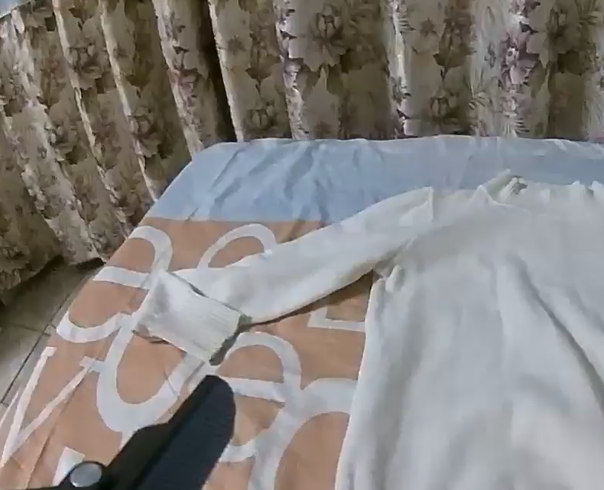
From where the picture was taken, the spot at (271,375) is about 42.1 cm away.
Between the spot at (425,468) and the spot at (51,252), the lens is nearest to the spot at (425,468).
The spot at (593,167) and the spot at (425,468) are 51.9 cm apart.
From the viewpoint of this photo, the spot at (593,167) is 58.7 cm away.
From where the picture was taken, the spot at (220,1) is about 85.2 cm away.
